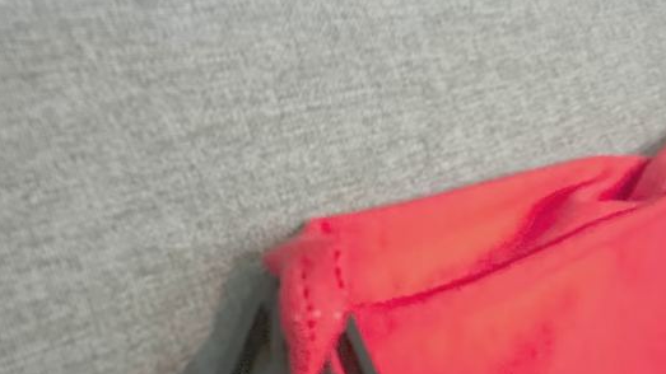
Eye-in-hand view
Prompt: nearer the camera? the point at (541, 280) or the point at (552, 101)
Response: The point at (541, 280) is closer to the camera.

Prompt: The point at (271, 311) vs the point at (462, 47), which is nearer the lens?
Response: Pretty sure it's the point at (271, 311).

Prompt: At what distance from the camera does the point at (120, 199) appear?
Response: Its depth is about 0.078 meters.

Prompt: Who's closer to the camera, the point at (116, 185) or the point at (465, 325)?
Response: Closer: the point at (116, 185)

